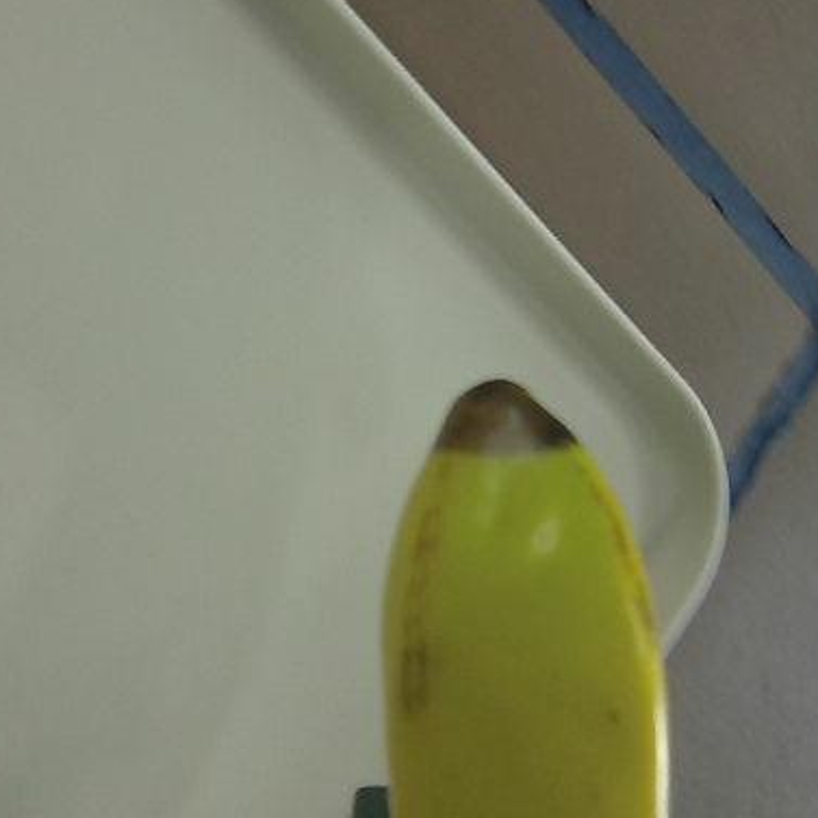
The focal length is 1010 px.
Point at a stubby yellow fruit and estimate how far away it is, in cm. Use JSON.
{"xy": [519, 634], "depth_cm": 12.4}
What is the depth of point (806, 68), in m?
0.253
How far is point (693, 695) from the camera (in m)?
0.248
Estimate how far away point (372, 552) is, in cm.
20.9
